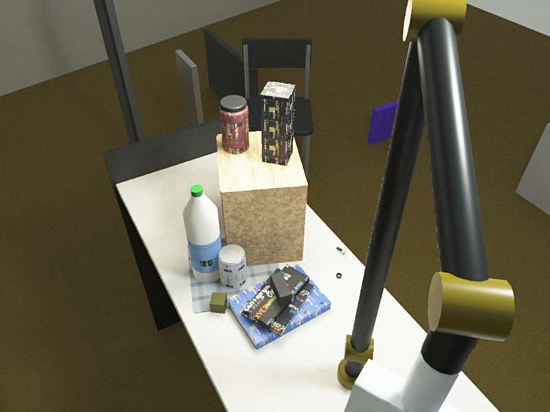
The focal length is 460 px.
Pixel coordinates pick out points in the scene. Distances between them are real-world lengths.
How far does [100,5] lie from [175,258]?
71.05 inches

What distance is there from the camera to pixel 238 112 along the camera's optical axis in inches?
45.92

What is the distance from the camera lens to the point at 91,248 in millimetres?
2635

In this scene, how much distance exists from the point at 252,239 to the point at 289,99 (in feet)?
1.31

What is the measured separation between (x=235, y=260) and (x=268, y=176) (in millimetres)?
238

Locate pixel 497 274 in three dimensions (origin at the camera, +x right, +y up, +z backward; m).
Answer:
(1.214, -0.373, -2.502)

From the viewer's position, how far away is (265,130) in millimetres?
1156

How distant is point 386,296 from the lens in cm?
125.9

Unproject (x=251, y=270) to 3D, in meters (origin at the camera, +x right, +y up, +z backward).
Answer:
(-0.067, -0.188, -1.326)

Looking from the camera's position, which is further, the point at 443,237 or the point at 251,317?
the point at 251,317

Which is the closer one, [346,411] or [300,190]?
[346,411]

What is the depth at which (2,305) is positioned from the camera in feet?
7.70

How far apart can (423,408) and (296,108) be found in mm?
2572

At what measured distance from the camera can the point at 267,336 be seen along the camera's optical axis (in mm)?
1136

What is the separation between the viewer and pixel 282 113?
43.64 inches

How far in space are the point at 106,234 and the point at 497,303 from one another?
8.571 ft

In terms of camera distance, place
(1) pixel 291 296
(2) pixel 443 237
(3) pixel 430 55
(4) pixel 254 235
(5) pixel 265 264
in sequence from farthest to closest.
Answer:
(5) pixel 265 264
(4) pixel 254 235
(1) pixel 291 296
(3) pixel 430 55
(2) pixel 443 237

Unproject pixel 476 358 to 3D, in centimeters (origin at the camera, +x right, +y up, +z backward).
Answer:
(93.7, -70.9, -213.5)

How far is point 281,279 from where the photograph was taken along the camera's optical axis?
46.23 inches

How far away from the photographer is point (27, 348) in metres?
2.17

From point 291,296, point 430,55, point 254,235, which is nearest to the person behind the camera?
point 430,55

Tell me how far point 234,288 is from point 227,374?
0.818ft
